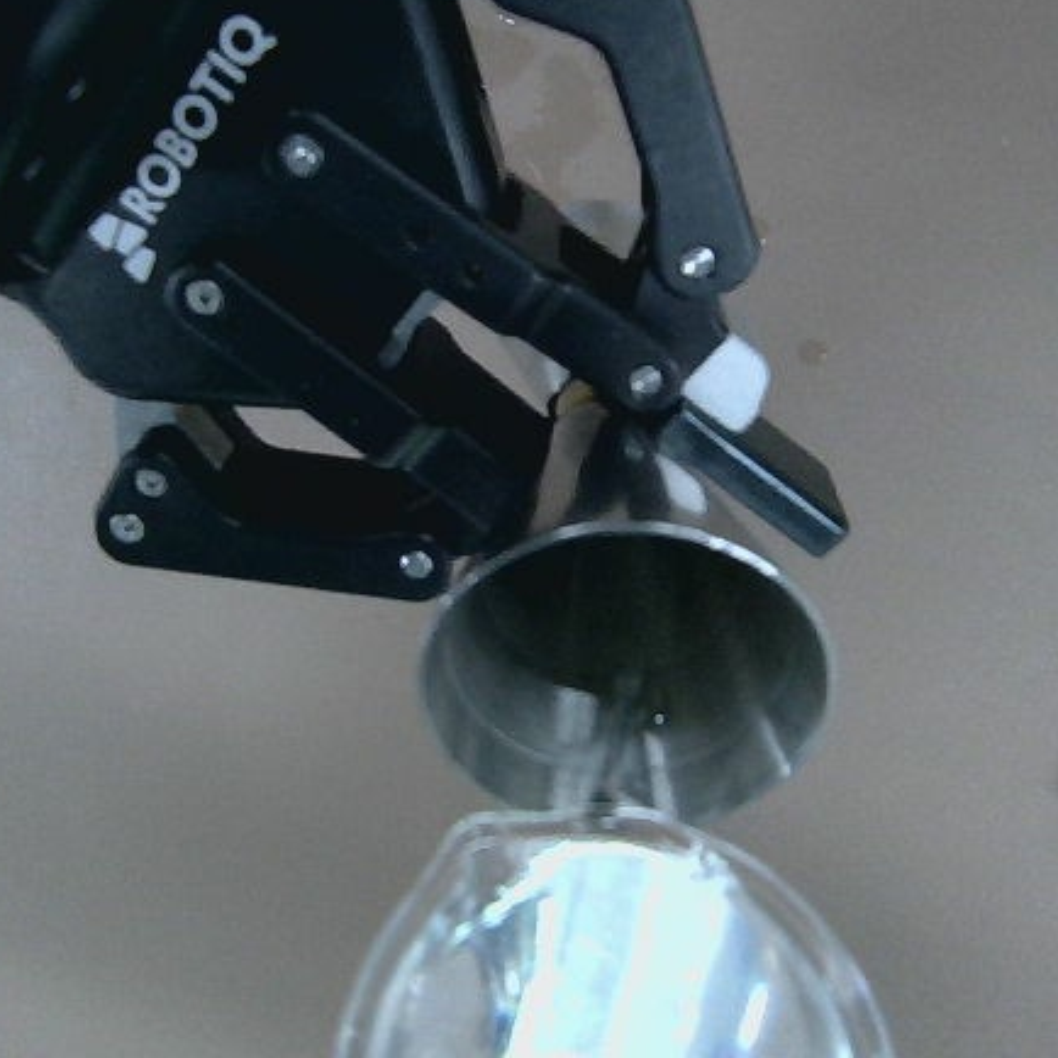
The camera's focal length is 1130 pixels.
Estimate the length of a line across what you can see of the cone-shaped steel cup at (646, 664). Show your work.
True size: about 4.7 cm
Endpoints: (482, 558), (797, 763)
Size in pixels = sqrt((797 - 482)^2 + (763 - 558)^2) = 376 px
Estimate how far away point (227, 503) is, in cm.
19.2
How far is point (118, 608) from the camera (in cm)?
47.9
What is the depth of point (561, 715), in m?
0.159
